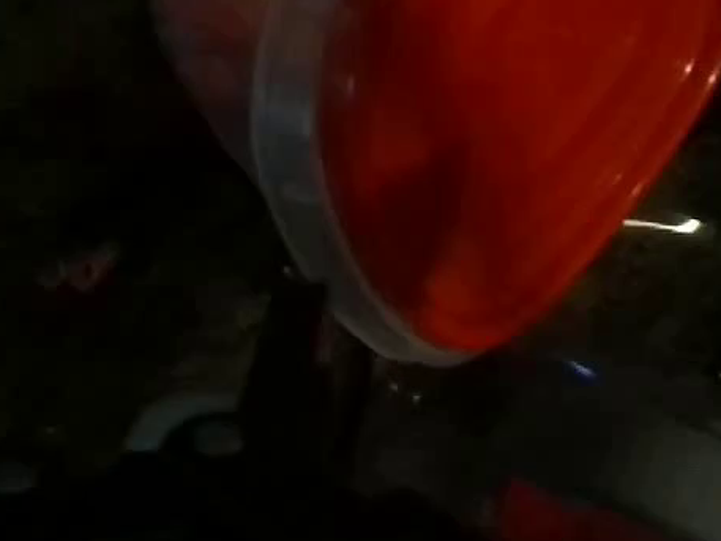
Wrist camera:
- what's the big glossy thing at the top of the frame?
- a plastic container or lid, red-orange
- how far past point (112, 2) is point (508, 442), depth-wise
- It's 4.7 inches farther away.
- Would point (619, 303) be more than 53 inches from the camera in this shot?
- no
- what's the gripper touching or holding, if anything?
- looks like the translucent rim of a red-orange plastic piece
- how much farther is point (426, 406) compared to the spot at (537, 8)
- Estimated 7.9 inches.
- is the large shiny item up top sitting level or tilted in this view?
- It appears tilted in this view.
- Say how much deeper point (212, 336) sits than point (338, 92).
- It's 6.1 inches deeper.
